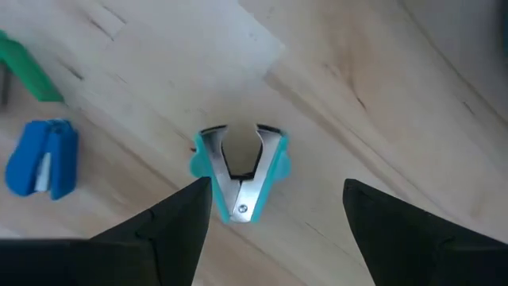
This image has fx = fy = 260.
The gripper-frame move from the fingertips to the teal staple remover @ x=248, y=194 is 14 millimeters left, 15 millimeters down and 19 millimeters forward.
